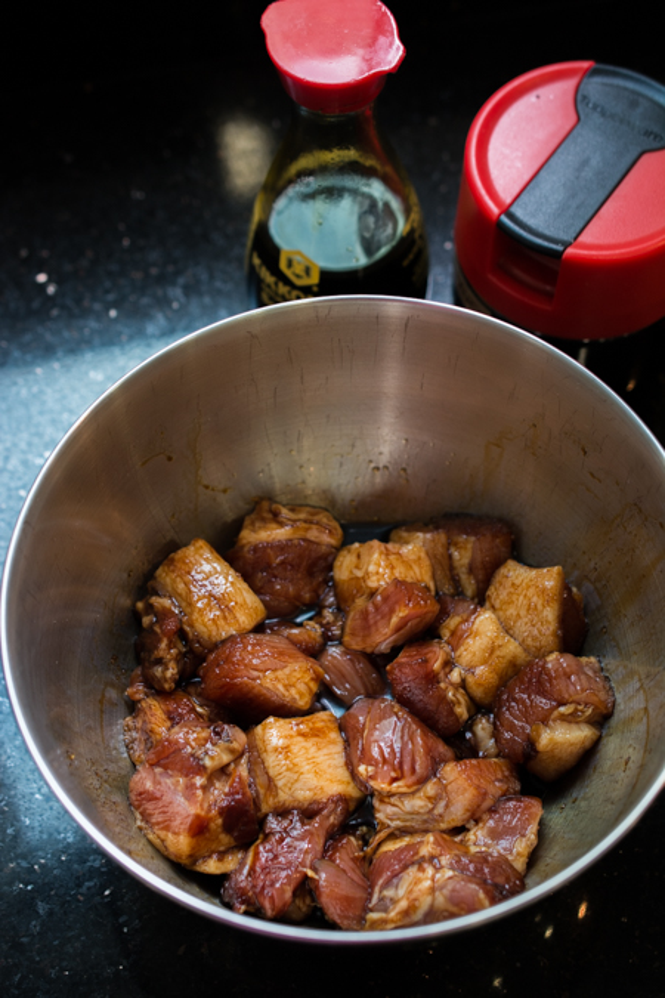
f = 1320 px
Query: Give me the direct distance from the point at [82, 299] to the dark liquid in bottle located at [337, 244]. Report lengths in m. Return JSON.
Result: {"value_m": 0.151}
Query: Can you tell how far the browned pork belly piece located at [435, 881] is from the camera? Report lengths in m. Return JSON.
Result: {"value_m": 0.385}
Query: Camera-to-dark liquid in bottle range? Report lengths in m. Return JSON.
Result: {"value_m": 0.473}
Query: Between the point at [82, 299] and the point at [324, 587], which is further from where the shot was taken? Return JSON.
Result: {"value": "point at [82, 299]"}
Query: Could you figure out which of the point at [45, 61] and the point at [661, 567] is farther away? Return JSON.
Result: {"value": "point at [45, 61]"}
